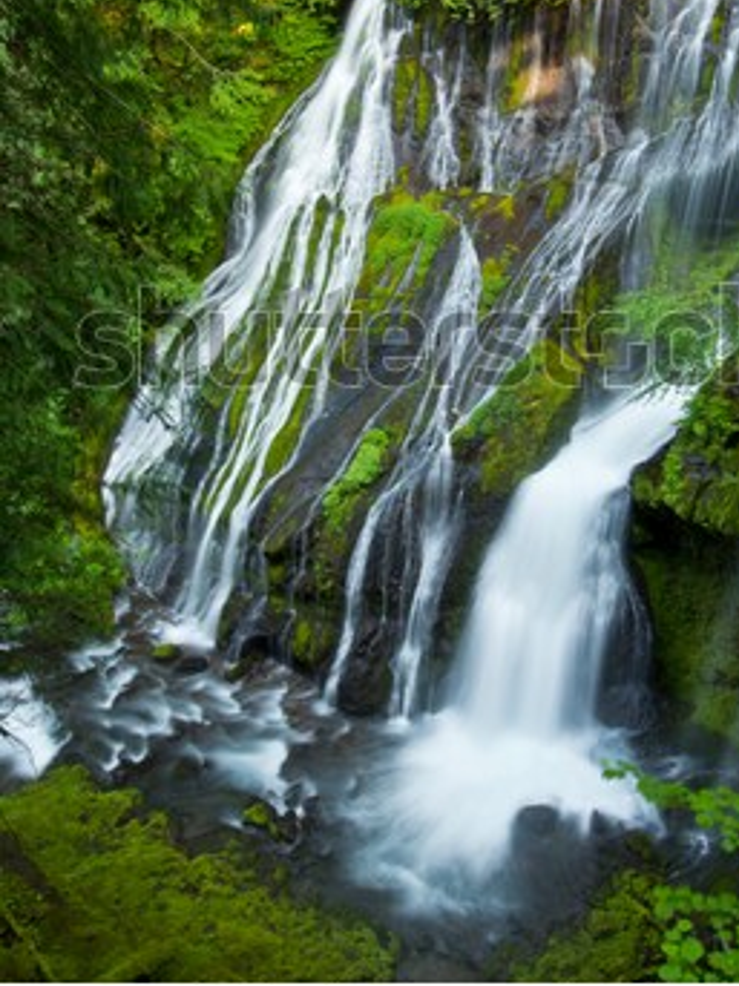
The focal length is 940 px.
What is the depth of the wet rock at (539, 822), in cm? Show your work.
Endpoints: (515, 821), (559, 821)
True size ≈ 30.4 cm
Size in the image = 559 - 515 = 44 px
Distance = focal length × true size / size in the image = 940 × 30.4 / 44 = 649.5 cm
